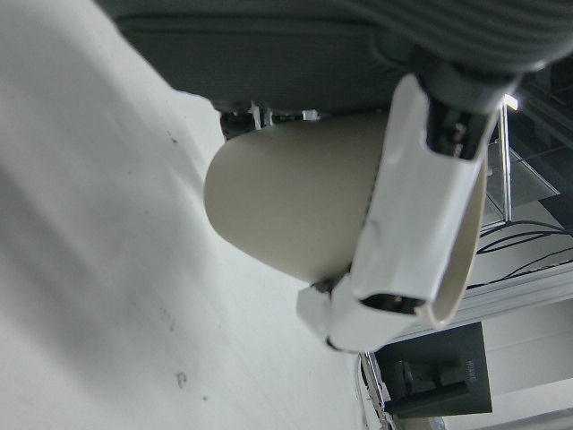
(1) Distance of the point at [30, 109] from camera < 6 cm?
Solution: nope
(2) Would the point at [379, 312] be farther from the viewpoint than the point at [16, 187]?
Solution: nope
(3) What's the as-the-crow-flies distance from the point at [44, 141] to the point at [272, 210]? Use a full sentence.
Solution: Between the point at [44, 141] and the point at [272, 210], the distance is 8.4 cm.
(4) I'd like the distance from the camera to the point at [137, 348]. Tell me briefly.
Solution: The depth of the point at [137, 348] is 15.7 cm.
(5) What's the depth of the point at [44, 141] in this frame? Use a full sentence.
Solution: Judging by eye, the point at [44, 141] is 14.1 cm from the camera.
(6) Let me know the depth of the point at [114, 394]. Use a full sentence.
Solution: The point at [114, 394] lies at roughly 13.8 cm from the camera.
